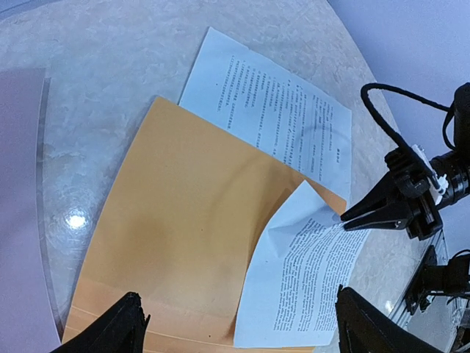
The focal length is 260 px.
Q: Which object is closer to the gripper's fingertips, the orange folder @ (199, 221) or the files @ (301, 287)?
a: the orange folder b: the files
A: a
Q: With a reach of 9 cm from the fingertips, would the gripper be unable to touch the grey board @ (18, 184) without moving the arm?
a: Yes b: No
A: a
